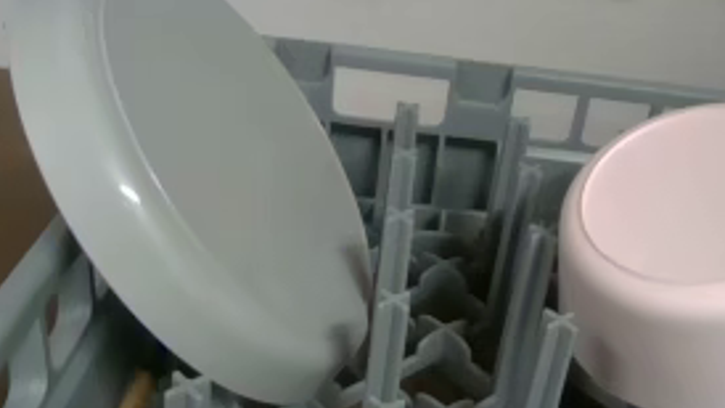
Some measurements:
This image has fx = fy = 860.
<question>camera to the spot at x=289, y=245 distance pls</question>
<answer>Depth: 30.7 centimetres.</answer>
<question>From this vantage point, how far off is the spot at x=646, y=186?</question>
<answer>Roughly 29.6 centimetres from the viewpoint.</answer>
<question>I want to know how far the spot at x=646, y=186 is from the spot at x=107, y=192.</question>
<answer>I'd say 17.9 centimetres.</answer>
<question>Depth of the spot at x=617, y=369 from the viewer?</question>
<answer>Close to 28.4 centimetres.</answer>
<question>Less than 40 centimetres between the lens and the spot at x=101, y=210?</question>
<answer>yes</answer>
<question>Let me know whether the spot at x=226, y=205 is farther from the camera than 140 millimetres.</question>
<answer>yes</answer>
